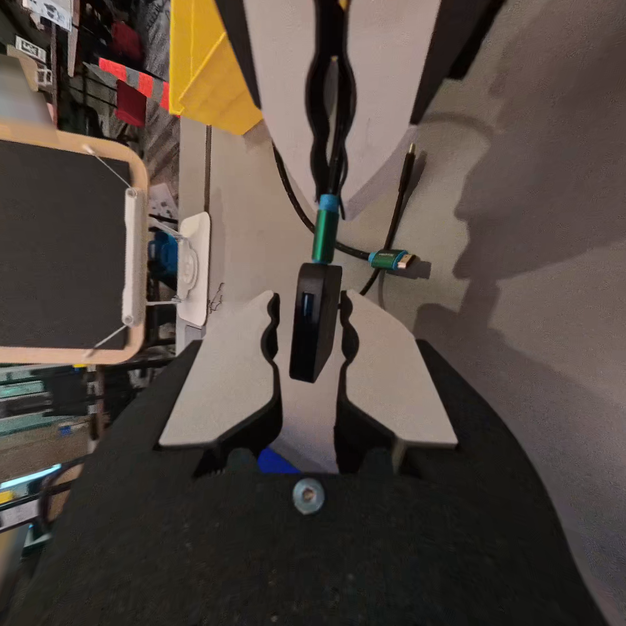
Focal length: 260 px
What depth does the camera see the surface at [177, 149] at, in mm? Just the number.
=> 2562
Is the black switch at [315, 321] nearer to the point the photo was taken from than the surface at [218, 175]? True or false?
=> true
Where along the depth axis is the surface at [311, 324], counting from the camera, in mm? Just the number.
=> 126
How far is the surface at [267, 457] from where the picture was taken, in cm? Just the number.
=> 34.0
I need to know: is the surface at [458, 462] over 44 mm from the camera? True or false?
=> true
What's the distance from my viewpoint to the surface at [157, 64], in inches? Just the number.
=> 119.3
